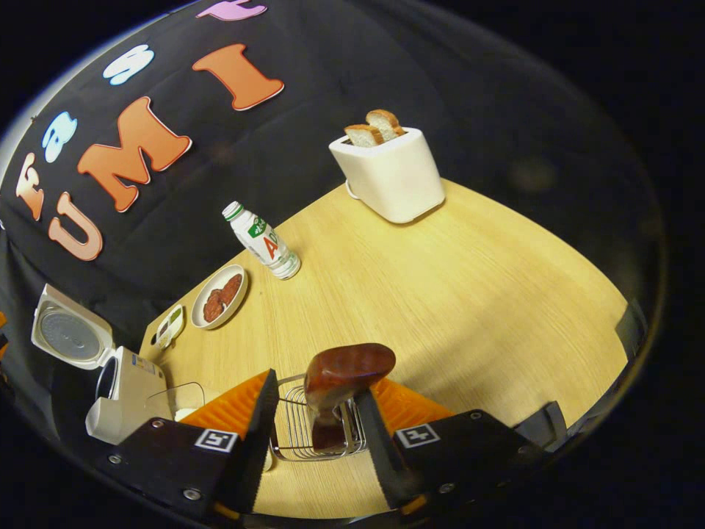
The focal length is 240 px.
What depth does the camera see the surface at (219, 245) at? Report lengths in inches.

27.5 inches, roughly.

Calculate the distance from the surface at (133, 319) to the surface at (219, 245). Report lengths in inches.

I'd say 29.7 inches.

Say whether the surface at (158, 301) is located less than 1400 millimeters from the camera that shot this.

yes

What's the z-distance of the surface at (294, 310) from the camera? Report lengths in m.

Its depth is about 0.383 meters.

